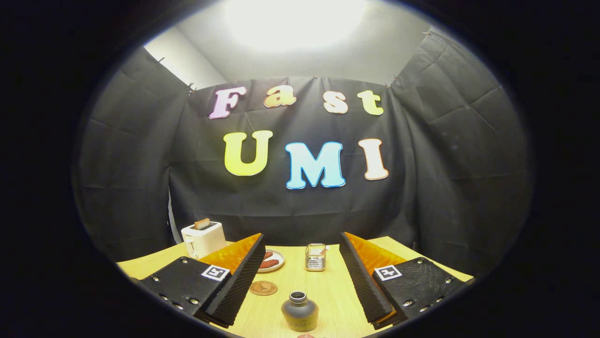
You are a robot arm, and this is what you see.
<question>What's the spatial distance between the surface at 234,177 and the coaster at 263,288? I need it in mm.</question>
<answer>About 740 mm.</answer>
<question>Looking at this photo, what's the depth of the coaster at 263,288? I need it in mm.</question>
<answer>About 328 mm.</answer>
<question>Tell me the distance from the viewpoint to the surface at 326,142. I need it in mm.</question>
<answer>About 909 mm.</answer>
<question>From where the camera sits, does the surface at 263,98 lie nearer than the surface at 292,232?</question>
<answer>No.</answer>
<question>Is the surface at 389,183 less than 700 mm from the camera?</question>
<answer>No.</answer>
